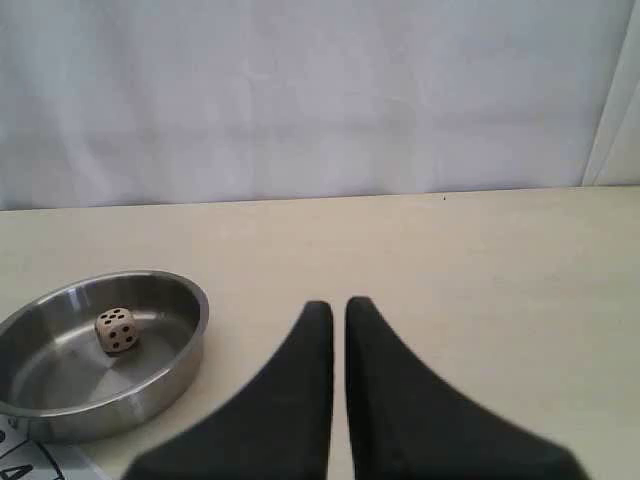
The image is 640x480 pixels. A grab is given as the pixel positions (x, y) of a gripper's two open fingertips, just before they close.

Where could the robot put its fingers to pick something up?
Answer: [[87, 349], [149, 328]]

